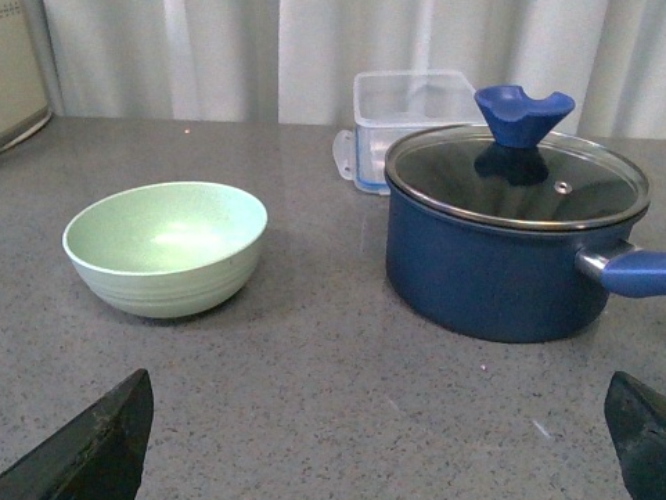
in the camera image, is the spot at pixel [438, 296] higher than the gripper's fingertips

yes

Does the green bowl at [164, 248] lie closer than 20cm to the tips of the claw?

no

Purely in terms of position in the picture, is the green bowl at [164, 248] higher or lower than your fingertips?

higher

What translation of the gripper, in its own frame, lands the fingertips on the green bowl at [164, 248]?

12.9cm to the left / 13.0cm down / 28.8cm forward

